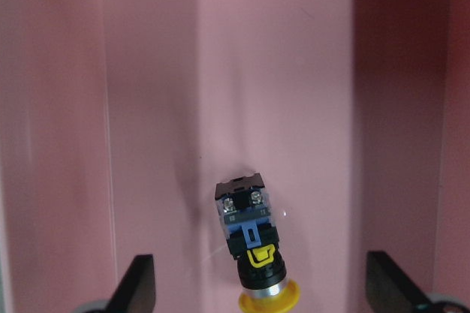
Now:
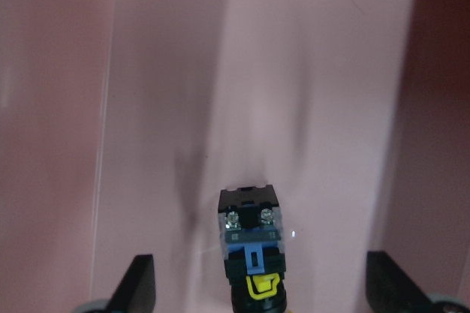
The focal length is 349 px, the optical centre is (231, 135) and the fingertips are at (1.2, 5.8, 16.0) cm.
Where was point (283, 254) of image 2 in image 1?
[275, 227]
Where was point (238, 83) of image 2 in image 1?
[217, 92]
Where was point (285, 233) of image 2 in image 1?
[275, 211]
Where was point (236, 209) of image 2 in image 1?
[230, 195]
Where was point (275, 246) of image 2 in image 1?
[267, 222]
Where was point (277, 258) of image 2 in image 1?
[270, 231]
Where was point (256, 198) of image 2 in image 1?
[246, 184]
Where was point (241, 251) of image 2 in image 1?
[239, 230]
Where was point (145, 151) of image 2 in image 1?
[147, 160]
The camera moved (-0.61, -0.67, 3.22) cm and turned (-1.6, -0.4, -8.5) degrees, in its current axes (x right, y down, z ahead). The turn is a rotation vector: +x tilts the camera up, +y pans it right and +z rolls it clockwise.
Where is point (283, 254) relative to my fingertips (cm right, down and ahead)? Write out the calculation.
In image 1: (275, 227)
Lens distortion: small
With the camera's turn undone = (275, 227) rotated by (1.6, 0.4, 8.5) degrees = (264, 222)
Disparity in y = 222 - 254 = -32 px
Pixels from centre = 222 - 135 = 87 px
Depth = (focal length · move down - pixels from centre · move ahead) / disparity = (349 · (-0.67) - 87 · 3.22) / (-32) = (-233.83 - 280.14) / (-32) = -513.97 / (-32) = 16.1 cm
Right of the camera = (x - centre x) · depth / focal length = (283 - 231) · 16.1 / 349 = 2.4 cm
Down from the camera = (y - centre y) · depth / focal length = (254 - 135) · 16.1 / 349 = 5.5 cm
Offset = (right, down, depth) - fingertips = (2.4, 5.5, 16.1) - (1.2, 5.8, 16.0) = (1.2, -0.3, 0.1) cm
Would closing now pinch that exact spot? yes
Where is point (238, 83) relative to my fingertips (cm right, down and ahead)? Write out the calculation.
In image 1: (217, 92)
Lens distortion: small
With the camera's turn undone = (217, 92) rotated by (1.6, 0.4, 8.5) degrees = (227, 81)
Disparity in x = 227 - 238 = -11 px
Pixels from centre = 227 - 231 = -4 px
Depth = (focal length · move right - pixels from centre · move ahead) / disparity = (349 · (-0.61) - (-4) · 3.22) / (-11) = (-212.89 - (-12.88)) / (-11) = -200.01 / (-11) = 18.2 cm
Right of the camera = (x - centre x) · depth / focal length = (238 - 231) · 18.2 / 349 = 0.4 cm
Down from the camera = (y - centre y) · depth / focal length = (83 - 135) · 18.2 / 349 = -2.7 cm
Offset = (right, down, depth) - fingertips = (0.4, -2.7, 18.2) - (1.2, 5.8, 16.0) = (-0.8, -8.5, 2.2) cm
Would closing now pinch that exact spot? no
